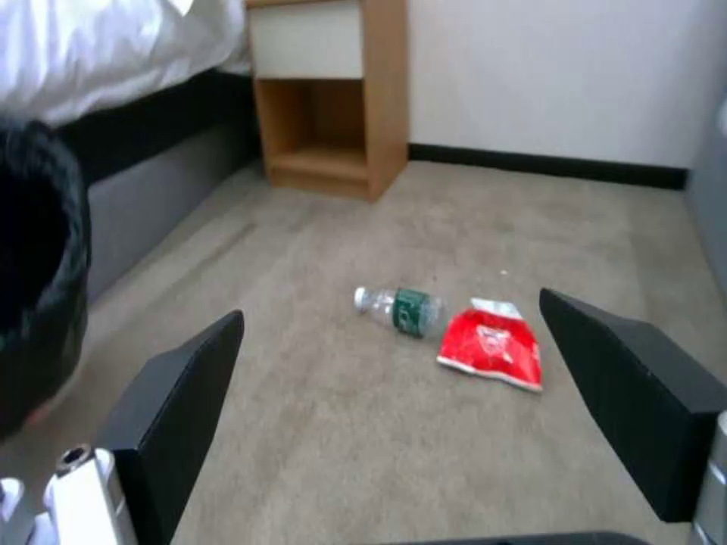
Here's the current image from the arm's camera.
<question>Judging from the image, how far is point (453, 217) from the bottle at (397, 309), in millimeters?</question>
<answer>420 mm</answer>
<question>Could you check which is nearer to the camera, point (670, 53) or the bottle at (397, 309)?</question>
<answer>the bottle at (397, 309)</answer>
<question>Give me the depth of point (532, 157). Answer in millimeters.</question>
<answer>1183 mm</answer>
<question>Tell me if point (572, 481) is nearer to the camera than 1000 mm. (Y/N)</question>
<answer>Y</answer>
<question>So which is further, point (402, 314) or point (573, 101)?</question>
<answer>point (573, 101)</answer>
